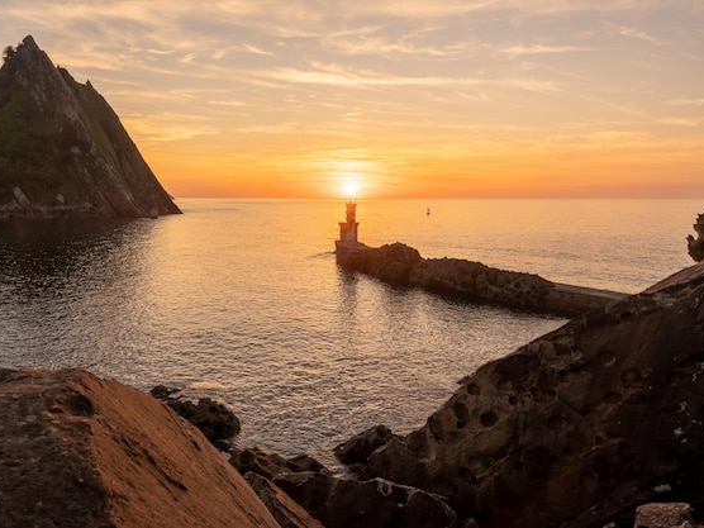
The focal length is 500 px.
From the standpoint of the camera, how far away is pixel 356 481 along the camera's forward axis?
14646mm

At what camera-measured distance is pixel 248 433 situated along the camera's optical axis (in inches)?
1150

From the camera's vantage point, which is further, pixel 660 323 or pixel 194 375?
pixel 194 375

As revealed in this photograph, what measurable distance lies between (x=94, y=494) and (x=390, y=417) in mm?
29221

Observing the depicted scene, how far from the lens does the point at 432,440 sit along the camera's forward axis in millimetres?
17174

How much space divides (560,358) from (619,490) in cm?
371

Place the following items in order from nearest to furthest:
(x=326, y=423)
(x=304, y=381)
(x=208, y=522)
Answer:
(x=208, y=522), (x=326, y=423), (x=304, y=381)

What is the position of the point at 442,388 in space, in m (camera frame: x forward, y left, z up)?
(37.17, -6.69, -9.22)

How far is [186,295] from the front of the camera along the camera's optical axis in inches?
2694

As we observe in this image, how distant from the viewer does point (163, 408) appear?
8148mm

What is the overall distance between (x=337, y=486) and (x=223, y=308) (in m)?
49.4

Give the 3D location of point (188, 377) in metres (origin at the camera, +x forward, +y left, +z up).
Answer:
(37.41, 12.41, -8.65)

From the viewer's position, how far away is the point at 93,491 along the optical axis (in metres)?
4.02

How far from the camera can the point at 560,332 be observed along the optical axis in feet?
50.3

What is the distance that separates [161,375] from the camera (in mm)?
37630

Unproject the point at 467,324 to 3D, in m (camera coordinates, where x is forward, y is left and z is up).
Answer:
(58.08, -13.37, -7.07)

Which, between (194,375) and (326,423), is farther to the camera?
(194,375)

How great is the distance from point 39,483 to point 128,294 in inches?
2703

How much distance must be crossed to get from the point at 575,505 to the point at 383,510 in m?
5.47

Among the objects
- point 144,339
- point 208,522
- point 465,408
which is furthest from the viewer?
point 144,339

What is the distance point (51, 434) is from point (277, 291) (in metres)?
71.1

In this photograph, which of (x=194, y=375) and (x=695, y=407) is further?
(x=194, y=375)

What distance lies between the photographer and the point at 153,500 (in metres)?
4.70
